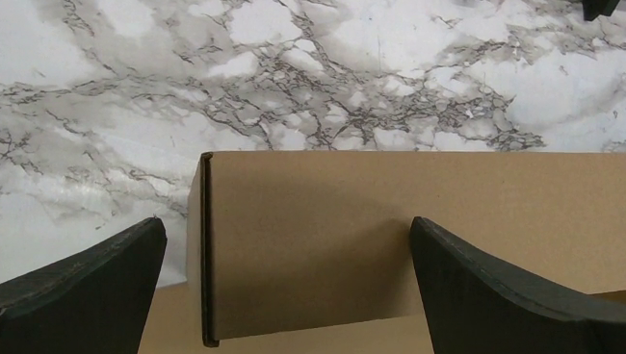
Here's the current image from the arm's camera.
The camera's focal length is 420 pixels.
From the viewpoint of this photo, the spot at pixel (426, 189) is 159 millimeters away.
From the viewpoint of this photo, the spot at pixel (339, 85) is 348 millimeters away.
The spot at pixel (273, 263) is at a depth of 138 millimeters.
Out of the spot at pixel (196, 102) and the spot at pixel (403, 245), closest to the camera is the spot at pixel (403, 245).
